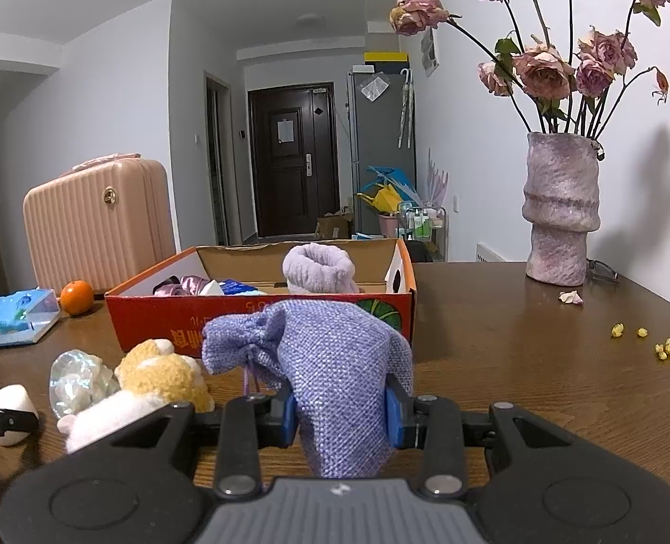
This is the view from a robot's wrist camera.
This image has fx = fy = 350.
* **nearer of the spot at (124, 115) and the spot at (330, 108):** the spot at (124, 115)
* **which farther the spot at (460, 148) vs the spot at (389, 146):** the spot at (389, 146)
* **foreground pick, the spot at (198, 131) vs the spot at (407, 22):** the spot at (407, 22)
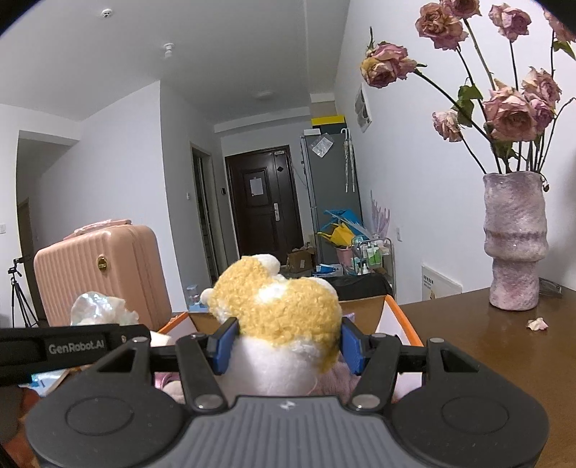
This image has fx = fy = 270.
* **nearer of the spot at (444, 200) and the spot at (445, 137):** the spot at (445, 137)
* **which farther the spot at (389, 363) vs the spot at (344, 184):** the spot at (344, 184)
* **foreground pick, the spot at (90, 178) vs the spot at (262, 156):** the spot at (90, 178)
